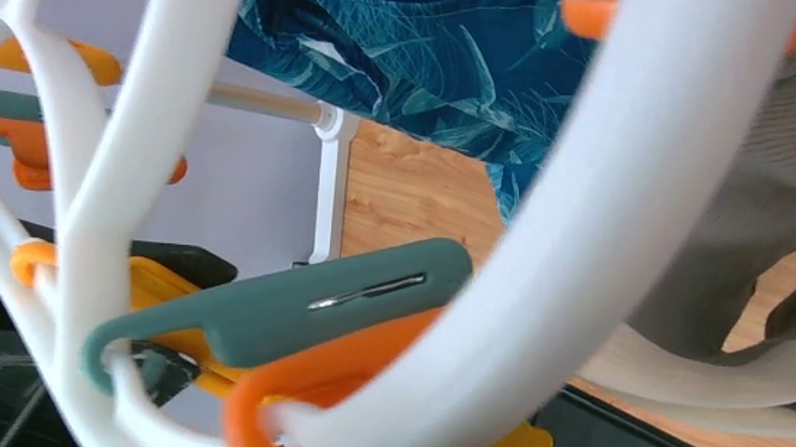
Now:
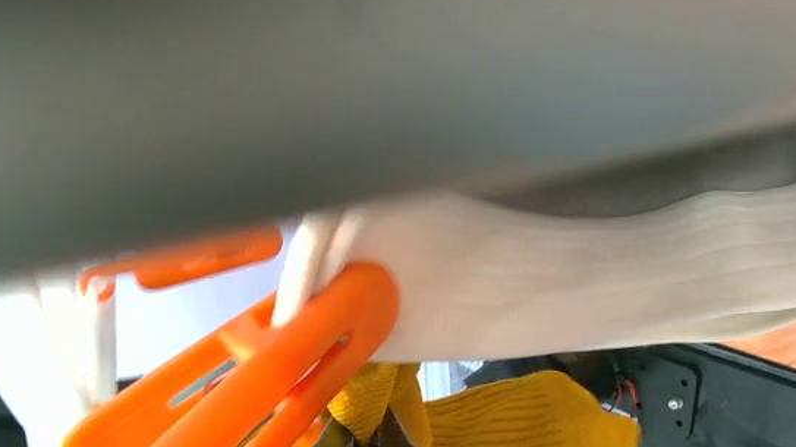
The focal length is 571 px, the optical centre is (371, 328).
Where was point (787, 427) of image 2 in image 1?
out of view
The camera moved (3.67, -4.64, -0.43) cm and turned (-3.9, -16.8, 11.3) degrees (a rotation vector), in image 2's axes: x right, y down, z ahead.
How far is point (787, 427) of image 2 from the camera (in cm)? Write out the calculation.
Same point in image 1: out of view, so can't triangulate
Depth by eye ≈ 41.8 cm
